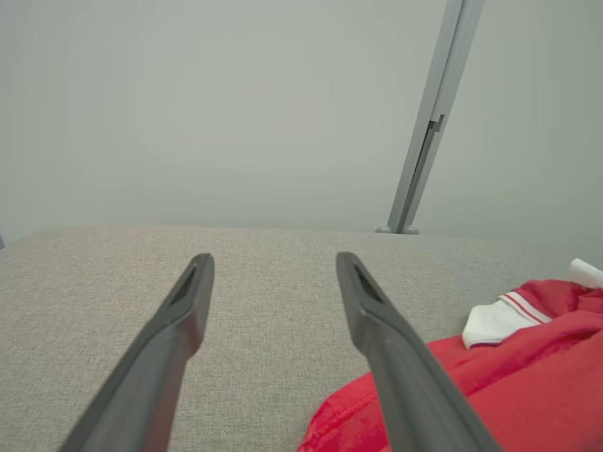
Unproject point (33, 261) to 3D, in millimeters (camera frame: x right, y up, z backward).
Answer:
(-298, -39, -316)

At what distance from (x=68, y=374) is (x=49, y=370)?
0.015m

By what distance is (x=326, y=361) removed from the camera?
22.8cm

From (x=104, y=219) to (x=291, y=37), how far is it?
56.1 centimetres

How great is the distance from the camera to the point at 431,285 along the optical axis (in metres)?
0.333

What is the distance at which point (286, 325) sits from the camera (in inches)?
10.11

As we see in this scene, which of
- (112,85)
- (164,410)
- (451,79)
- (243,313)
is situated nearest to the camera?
(164,410)

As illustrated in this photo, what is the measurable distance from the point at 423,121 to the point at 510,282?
1.375ft

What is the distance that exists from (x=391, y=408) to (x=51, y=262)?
385 millimetres

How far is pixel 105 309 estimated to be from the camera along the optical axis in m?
0.254

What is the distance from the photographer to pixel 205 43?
558 mm

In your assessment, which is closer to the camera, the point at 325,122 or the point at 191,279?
the point at 191,279

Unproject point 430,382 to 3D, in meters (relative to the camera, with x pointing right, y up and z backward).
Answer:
(0.026, -0.031, -0.061)

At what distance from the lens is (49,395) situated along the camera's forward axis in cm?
18.3

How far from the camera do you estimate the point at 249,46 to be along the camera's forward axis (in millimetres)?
568

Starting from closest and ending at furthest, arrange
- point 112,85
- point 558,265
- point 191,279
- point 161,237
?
point 191,279 < point 161,237 < point 558,265 < point 112,85

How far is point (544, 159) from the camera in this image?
0.725 meters

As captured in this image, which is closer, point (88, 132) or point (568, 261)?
point (568, 261)

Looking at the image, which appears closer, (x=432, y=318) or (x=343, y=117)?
(x=432, y=318)

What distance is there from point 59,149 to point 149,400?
754 millimetres

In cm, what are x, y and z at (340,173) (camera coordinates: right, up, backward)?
(8.5, 11.4, -69.6)

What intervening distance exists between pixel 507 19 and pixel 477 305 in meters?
0.594

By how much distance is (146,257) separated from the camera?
33.5 centimetres
